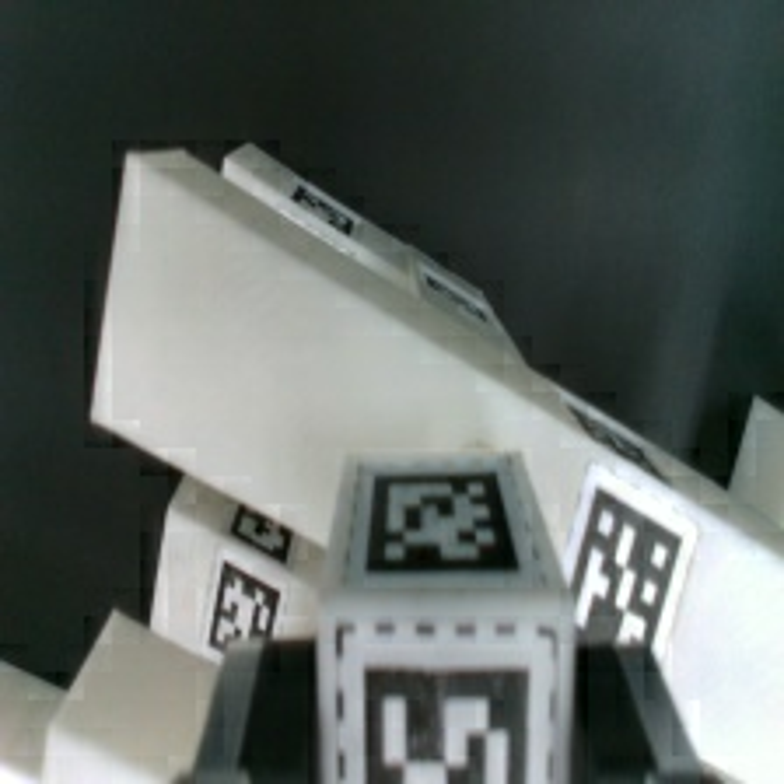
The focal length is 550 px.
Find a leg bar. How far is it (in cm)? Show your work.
Pixel: (442, 596)
Endpoints: (320, 619), (572, 619)
Apparent size = 572 - 320 = 252 px
Physical size ~ 3.1 cm
Distance from the camera = focal length * physical size / apparent size = 550 * 3.1 / 252 = 6.8 cm
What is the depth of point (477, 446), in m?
0.115
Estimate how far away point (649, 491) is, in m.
0.120
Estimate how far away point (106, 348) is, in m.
0.107
